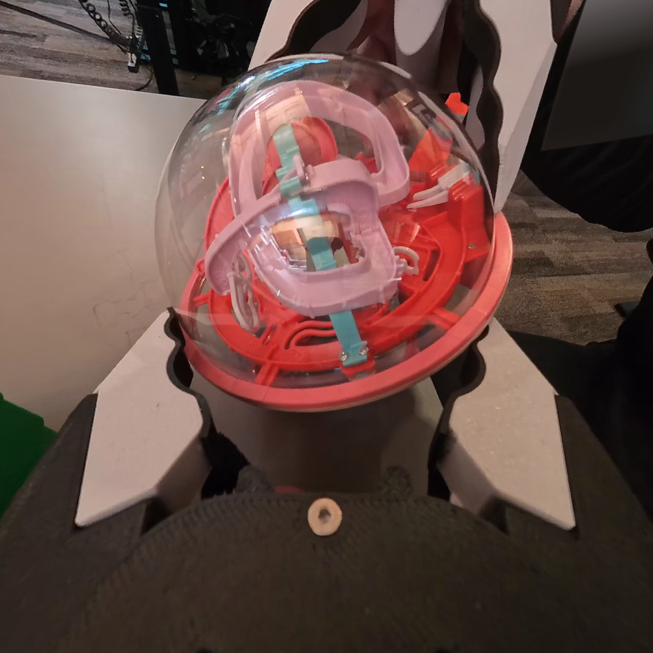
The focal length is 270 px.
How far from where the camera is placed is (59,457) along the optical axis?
6.3 centimetres

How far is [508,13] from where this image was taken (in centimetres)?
10.8

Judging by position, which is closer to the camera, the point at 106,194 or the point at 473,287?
the point at 473,287

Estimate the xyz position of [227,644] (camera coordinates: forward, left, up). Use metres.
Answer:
(0.037, 0.013, -0.043)

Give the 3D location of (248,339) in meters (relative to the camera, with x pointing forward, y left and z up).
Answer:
(0.100, 0.028, -0.005)

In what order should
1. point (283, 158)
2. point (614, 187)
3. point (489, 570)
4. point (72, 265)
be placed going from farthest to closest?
point (614, 187) → point (72, 265) → point (283, 158) → point (489, 570)

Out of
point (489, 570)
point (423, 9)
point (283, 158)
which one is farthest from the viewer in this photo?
point (423, 9)

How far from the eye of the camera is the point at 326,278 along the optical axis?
0.09 meters

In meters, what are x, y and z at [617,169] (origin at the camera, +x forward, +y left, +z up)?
(0.235, -0.249, 0.135)

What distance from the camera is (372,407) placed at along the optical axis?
0.674ft

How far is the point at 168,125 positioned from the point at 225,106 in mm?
328

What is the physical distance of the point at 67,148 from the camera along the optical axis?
0.938 ft

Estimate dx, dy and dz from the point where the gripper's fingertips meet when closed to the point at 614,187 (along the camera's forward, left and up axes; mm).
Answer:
(94, -259, 110)

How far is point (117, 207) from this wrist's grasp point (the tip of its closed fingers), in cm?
24.4

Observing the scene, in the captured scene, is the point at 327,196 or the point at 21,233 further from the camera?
the point at 21,233

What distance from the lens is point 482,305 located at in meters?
0.10

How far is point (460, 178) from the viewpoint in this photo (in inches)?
3.93

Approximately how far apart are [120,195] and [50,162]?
0.265ft

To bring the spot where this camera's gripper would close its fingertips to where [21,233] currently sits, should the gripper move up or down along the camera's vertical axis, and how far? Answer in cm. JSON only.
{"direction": "up", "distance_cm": 6.1}

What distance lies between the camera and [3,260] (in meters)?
0.21

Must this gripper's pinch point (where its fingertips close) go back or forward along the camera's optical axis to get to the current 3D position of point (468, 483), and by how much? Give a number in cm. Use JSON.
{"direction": "back", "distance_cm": 9.0}

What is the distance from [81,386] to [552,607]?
235 millimetres

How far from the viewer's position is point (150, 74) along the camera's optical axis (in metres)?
1.80

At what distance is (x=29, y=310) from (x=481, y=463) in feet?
0.93

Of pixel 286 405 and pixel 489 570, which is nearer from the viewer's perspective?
pixel 489 570

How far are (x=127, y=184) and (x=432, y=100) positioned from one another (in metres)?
0.30

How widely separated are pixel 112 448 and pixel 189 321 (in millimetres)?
56
